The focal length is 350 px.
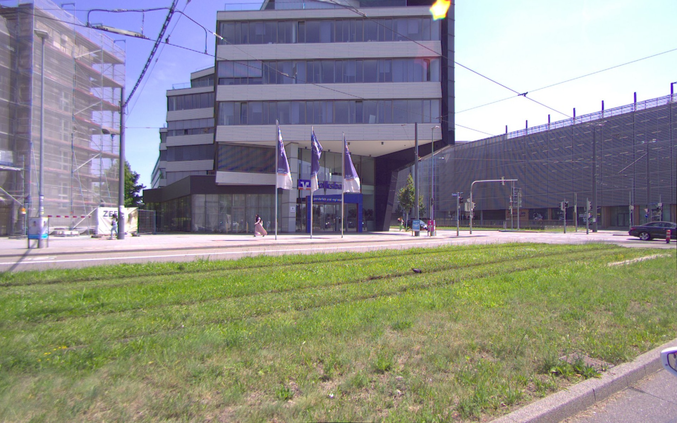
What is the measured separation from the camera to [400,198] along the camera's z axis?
43.1 m

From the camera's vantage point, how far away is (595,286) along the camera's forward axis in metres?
6.96

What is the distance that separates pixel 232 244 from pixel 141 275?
8.51 metres

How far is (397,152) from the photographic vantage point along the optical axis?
3675 cm

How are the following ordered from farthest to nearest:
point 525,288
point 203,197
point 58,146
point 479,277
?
1. point 203,197
2. point 58,146
3. point 479,277
4. point 525,288

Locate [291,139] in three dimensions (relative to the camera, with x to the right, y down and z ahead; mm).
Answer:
(-4660, -6697, 32609)

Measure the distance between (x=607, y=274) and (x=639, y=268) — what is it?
187 centimetres

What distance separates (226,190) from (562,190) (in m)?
74.2

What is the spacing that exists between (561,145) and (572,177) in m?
7.45

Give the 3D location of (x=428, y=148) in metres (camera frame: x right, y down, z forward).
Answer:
(8.26, -5.96, 32.65)

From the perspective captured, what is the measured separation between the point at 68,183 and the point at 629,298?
33.7 meters

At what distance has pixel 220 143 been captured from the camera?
1285 inches

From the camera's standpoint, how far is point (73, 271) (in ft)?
27.5

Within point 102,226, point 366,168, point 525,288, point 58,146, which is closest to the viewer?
point 525,288

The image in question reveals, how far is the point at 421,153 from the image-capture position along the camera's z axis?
33613mm

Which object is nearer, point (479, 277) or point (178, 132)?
point (479, 277)

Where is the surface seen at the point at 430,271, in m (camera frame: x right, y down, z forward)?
(2.32, 1.42, 9.02)

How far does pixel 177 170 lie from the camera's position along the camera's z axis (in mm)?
51428

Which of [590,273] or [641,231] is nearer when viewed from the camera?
[590,273]

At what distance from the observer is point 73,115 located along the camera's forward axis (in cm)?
2557

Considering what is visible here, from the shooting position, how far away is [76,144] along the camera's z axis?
25.8 metres

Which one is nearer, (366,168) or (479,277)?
(479,277)

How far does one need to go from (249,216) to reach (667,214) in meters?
73.4
